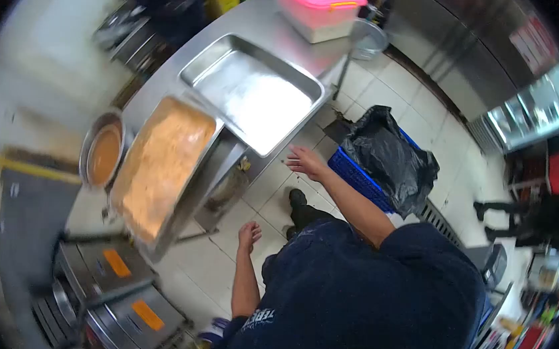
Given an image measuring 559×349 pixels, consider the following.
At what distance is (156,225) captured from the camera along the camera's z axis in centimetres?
63.4

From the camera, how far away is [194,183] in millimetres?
667

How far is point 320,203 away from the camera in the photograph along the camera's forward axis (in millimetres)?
1402

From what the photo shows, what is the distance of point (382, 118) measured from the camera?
1128 millimetres

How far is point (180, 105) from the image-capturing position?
0.707 meters

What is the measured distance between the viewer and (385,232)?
0.399 m

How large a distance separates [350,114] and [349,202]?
4.026 feet

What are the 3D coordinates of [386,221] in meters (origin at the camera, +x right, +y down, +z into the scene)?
(0.245, 0.104, 0.414)

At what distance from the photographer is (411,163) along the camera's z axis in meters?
1.041

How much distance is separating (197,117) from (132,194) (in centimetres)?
42.2

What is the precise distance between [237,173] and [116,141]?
0.762 metres

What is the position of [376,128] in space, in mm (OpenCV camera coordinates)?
(591, -285, 1136)

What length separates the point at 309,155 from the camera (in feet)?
1.863

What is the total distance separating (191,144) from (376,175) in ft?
3.108

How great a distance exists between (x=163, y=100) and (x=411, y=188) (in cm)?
132.7

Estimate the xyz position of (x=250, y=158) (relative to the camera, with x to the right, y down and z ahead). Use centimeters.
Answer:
(-17.9, -10.1, 128.0)

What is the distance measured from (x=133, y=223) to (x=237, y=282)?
1.640ft

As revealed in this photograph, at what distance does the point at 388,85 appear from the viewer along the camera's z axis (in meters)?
1.523
